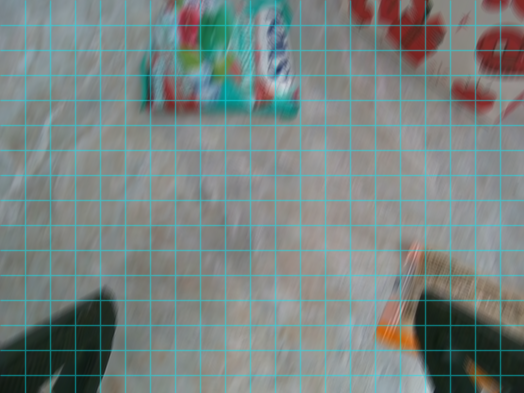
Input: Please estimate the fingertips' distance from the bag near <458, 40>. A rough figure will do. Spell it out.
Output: three hundred three millimetres
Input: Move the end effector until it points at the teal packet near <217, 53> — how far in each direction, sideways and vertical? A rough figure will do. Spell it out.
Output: left forty-two millimetres, up fifty-six millimetres
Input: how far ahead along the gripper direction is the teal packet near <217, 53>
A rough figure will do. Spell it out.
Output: two hundred forty-seven millimetres
